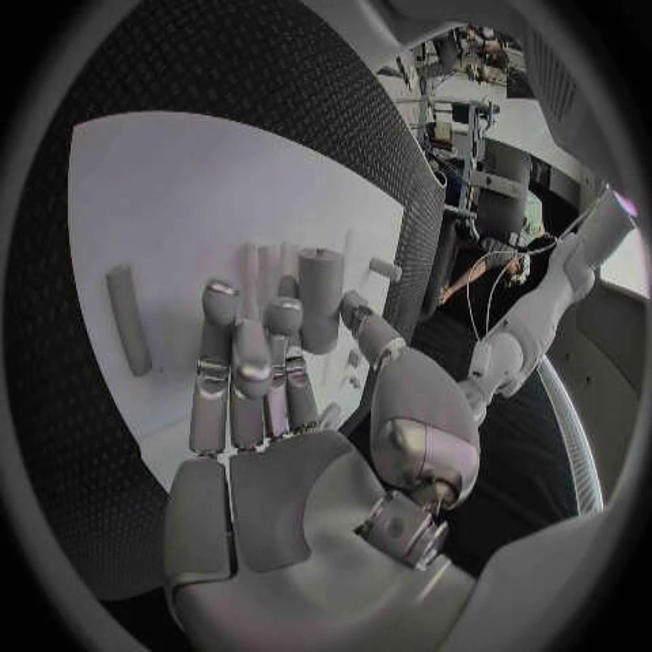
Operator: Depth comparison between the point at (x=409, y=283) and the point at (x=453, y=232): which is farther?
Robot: The point at (x=453, y=232).
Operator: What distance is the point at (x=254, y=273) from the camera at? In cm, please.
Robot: 12.6 cm.
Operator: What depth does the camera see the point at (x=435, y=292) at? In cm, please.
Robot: 126.0 cm.
